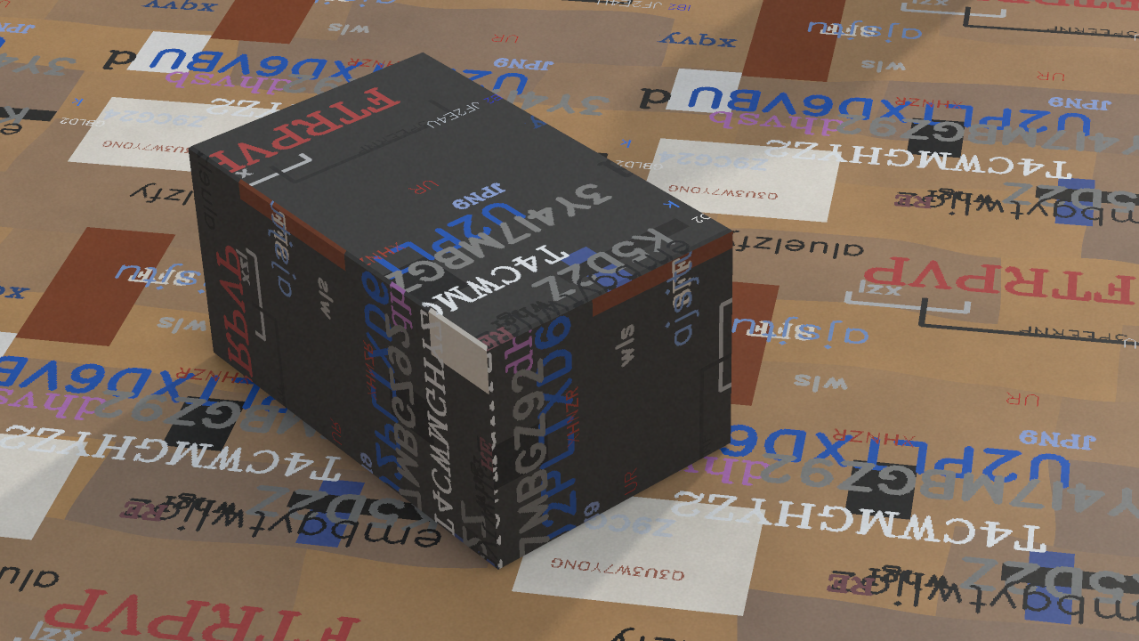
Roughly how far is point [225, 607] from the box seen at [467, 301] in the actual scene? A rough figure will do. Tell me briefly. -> Straight line: 4 inches.
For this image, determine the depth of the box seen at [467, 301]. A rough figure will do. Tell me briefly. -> I'd estimate 25 inches.
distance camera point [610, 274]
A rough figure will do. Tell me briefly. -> Estimated at 25 inches.
